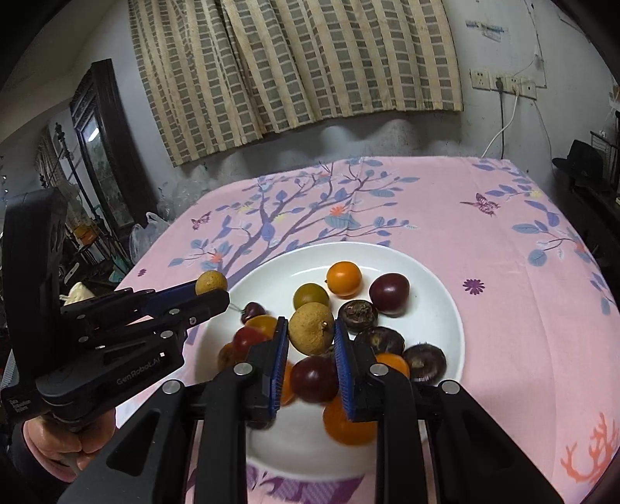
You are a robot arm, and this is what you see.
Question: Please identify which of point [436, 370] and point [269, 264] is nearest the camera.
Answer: Point [436, 370]

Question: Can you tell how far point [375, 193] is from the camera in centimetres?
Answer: Approximately 42.0 centimetres

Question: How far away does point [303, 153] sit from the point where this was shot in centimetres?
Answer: Approximately 98.9 centimetres

